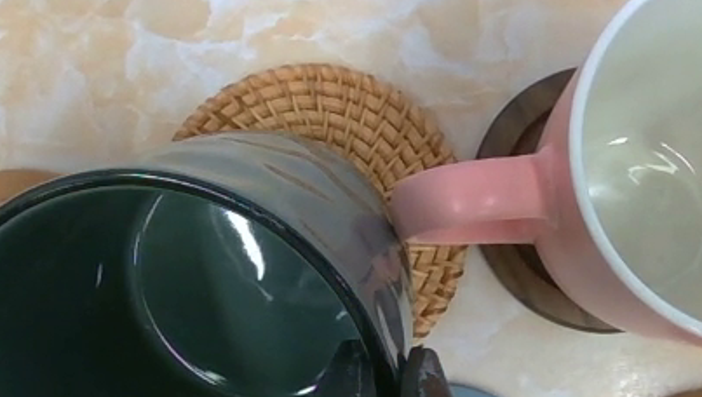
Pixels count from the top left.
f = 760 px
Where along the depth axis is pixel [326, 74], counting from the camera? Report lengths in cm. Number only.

26.1

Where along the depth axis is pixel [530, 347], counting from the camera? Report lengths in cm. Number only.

24.8

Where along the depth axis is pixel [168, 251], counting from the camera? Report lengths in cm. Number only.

19.0

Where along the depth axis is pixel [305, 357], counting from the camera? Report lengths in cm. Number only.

19.0

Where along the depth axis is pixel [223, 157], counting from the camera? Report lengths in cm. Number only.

14.7

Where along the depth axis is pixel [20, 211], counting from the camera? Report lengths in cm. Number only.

13.0

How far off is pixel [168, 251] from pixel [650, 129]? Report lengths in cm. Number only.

15.3

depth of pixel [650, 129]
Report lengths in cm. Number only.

23.8

